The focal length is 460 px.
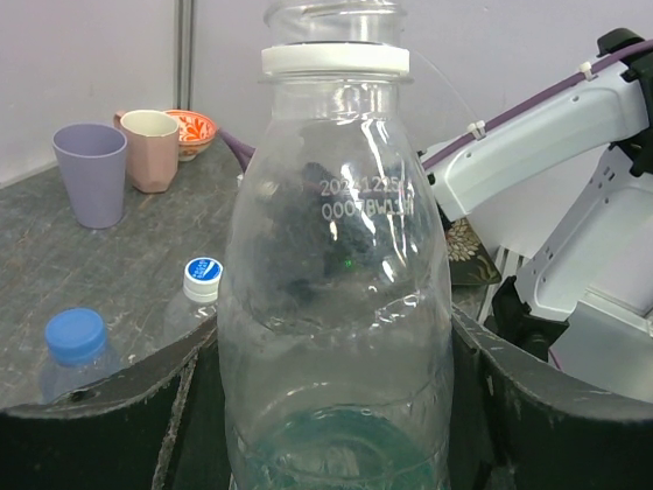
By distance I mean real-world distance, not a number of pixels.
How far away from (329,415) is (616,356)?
78.3 cm

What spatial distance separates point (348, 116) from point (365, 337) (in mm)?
43

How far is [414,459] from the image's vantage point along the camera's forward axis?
0.298 feet

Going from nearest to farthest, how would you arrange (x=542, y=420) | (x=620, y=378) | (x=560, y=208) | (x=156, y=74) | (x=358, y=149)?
(x=542, y=420) < (x=358, y=149) < (x=620, y=378) < (x=560, y=208) < (x=156, y=74)

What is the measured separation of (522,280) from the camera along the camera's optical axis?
1.722ft

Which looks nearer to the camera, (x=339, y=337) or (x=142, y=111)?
(x=339, y=337)

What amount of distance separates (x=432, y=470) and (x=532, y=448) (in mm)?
32

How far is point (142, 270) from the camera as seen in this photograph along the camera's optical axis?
0.627 metres

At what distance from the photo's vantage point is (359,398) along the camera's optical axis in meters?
0.088

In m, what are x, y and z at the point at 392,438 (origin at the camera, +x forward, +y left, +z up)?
(0.089, -0.013, -0.038)

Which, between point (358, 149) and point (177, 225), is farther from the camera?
point (177, 225)

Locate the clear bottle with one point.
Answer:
[341,264]

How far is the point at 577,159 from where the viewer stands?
0.725 meters

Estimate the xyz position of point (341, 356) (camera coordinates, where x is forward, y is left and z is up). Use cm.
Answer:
(8.7, -0.3, -2.1)

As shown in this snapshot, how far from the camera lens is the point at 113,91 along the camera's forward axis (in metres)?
0.840

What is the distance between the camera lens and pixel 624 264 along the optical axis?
0.773 m

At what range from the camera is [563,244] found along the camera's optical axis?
46.5cm

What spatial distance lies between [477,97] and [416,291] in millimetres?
738
